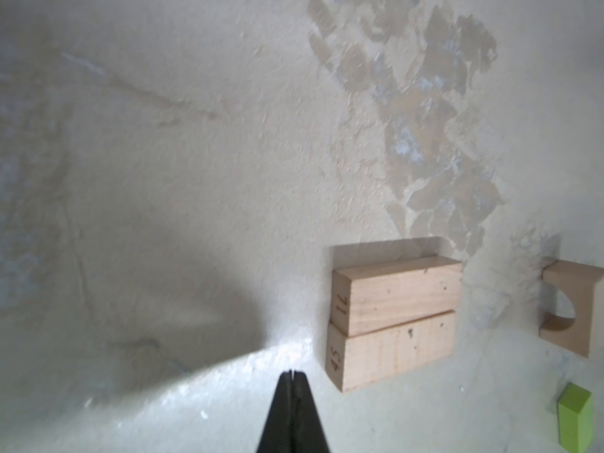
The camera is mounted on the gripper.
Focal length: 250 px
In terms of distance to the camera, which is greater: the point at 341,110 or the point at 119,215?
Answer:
The point at 341,110.
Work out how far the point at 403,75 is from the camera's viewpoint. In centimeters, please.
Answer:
12.6 cm.
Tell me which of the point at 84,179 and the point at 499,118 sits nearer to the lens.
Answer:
The point at 84,179.
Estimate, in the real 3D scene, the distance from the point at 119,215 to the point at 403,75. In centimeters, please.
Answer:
13.6 cm.
